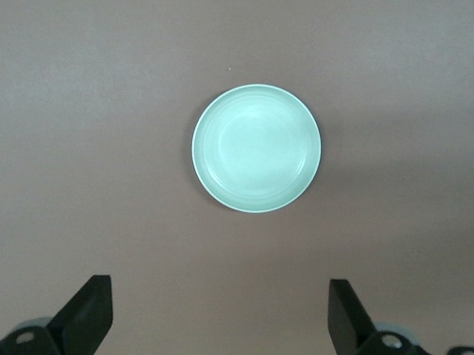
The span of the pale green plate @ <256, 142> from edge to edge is 17.9 cm.
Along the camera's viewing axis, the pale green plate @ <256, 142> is 53.3 cm out.
